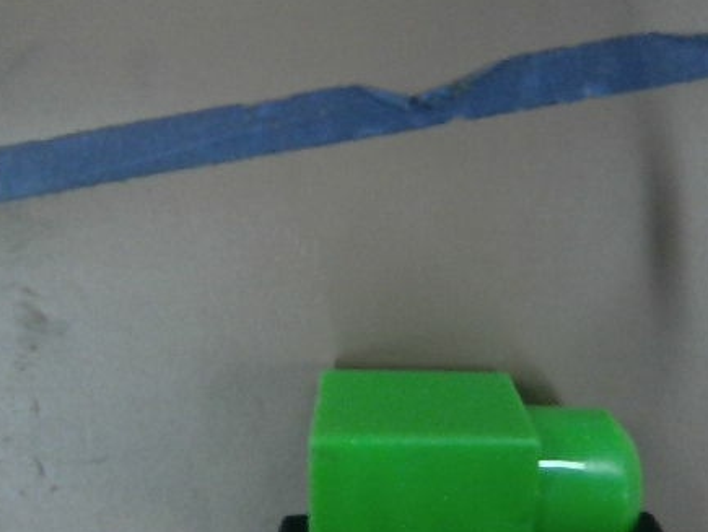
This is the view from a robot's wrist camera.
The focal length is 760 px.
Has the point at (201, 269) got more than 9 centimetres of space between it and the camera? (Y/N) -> Y.
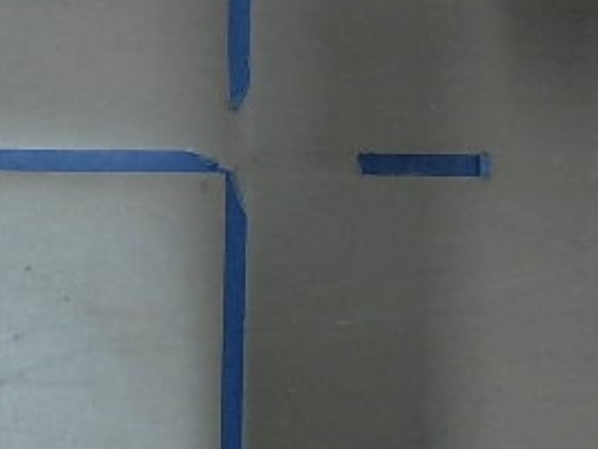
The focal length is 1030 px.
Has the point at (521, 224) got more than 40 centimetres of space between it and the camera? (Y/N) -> Y.
